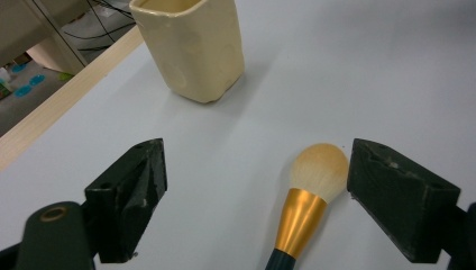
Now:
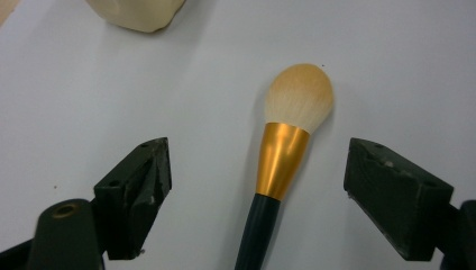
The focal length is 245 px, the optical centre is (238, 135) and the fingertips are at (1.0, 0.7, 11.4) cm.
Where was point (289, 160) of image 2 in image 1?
[307, 223]
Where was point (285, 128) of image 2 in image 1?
[306, 194]
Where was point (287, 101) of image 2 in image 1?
[310, 172]
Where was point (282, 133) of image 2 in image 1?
[303, 198]
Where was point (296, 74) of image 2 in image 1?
[319, 151]
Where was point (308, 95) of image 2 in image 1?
[327, 169]
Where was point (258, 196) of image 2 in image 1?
[276, 251]
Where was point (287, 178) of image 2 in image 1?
[304, 239]
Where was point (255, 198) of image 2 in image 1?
[273, 253]
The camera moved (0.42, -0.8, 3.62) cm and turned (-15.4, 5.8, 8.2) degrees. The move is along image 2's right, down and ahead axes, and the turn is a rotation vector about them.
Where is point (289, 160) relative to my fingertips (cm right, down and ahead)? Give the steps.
Same point in image 1: (307, 223)
Lens distortion: small
With the camera's turn undone = (307, 223) rotated by (15.4, -5.8, -8.2) degrees = (284, 145)
Disparity in y = 145 - 160 = -15 px
Pixels from centre = 145 - 135 = 10 px
Depth = (focal length × move down - pixels from centre × move ahead) / disparity = (245 × (-0.8) - 10 × 3.62) / (-15) = (-196 - 36.2) / (-15) = -232.2 / (-15) = 15.5 cm
Right of the camera = (x - centre x) × depth / focal length = (289 - 238) × 15.5 / 245 = 3.2 cm
Down from the camera = (y - centre y) × depth / focal length = (160 - 135) × 15.5 / 245 = 1.6 cm
Offset = (right, down, depth) - fingertips = (3.2, 1.6, 15.5) - (1.0, 0.7, 11.4) = (2.2, 0.9, 4.1) cm
Between the fingers? no
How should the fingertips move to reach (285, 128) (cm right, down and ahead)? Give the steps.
Same point in image 1: (306, 194)
Lens distortion: small
With the camera's turn undone = (306, 194) rotated by (15.4, -5.8, -8.2) degrees = (281, 119)
Disparity in y = 119 - 128 = -9 px, too small to triangulate
Depth ≈ 15.4 cm
Right of the camera = (x - centre x) × depth / focal length = (285 - 238) × 15.4 / 245 = 3.0 cm
Down from the camera = (y - centre y) × depth / focal length = (128 - 135) × 15.4 / 245 = -0.4 cm
Offset = (right, down, depth) - fingertips = (3.0, -0.4, 15.4) - (1.0, 0.7, 11.4) = (2.0, -1.1, 4.0) cm
Between the fingers? no
